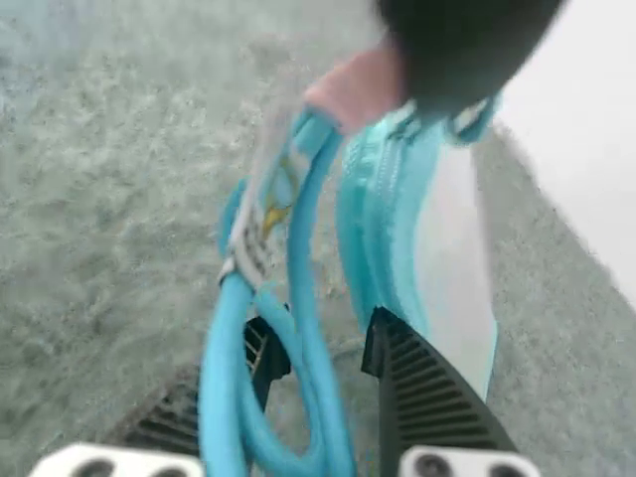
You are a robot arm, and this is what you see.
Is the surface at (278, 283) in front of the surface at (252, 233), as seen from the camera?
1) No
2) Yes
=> 1
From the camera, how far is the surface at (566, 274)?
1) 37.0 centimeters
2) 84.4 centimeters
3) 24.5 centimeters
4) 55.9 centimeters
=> 1
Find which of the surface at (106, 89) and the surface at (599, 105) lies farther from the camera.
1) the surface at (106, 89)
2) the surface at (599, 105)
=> 2
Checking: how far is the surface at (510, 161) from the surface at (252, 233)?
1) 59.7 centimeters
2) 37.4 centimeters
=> 2
